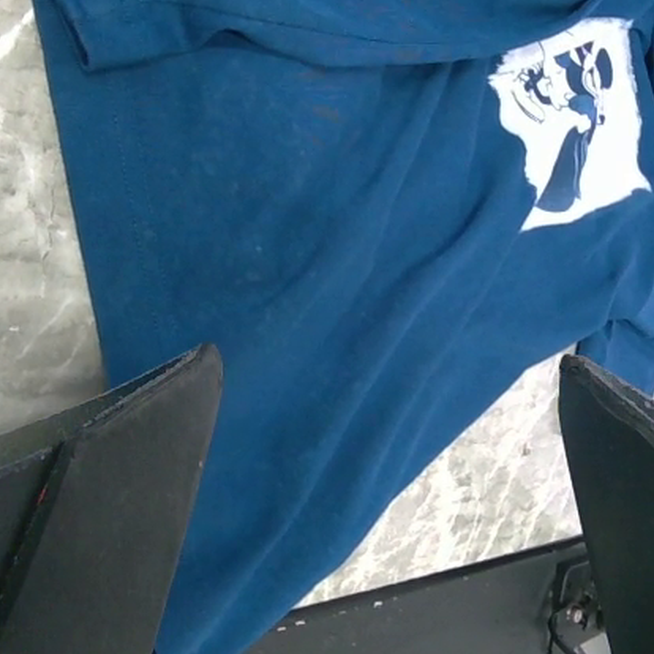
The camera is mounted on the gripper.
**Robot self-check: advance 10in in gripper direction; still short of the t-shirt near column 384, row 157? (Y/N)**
N.

